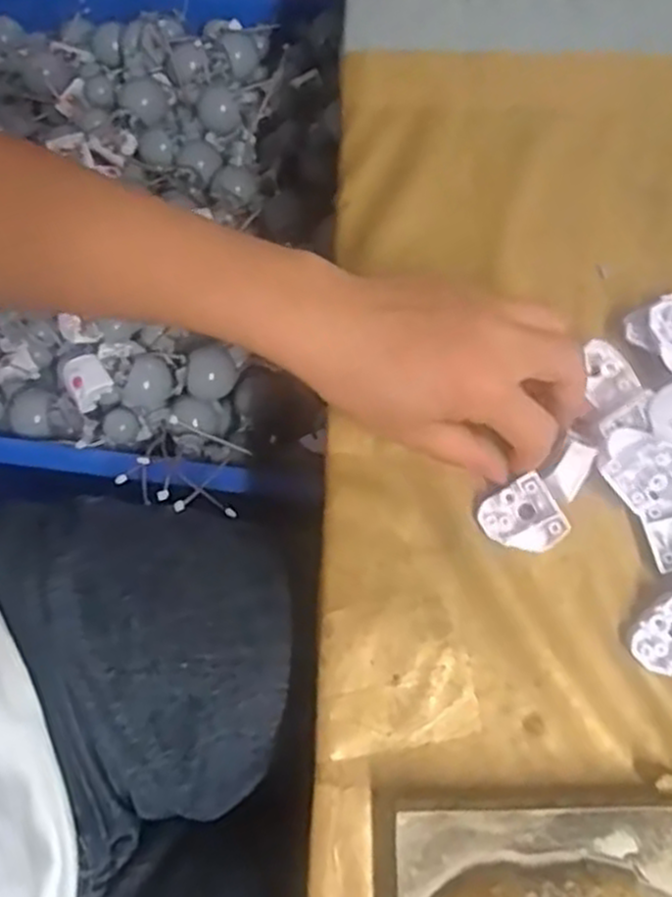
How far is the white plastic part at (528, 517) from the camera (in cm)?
34.0
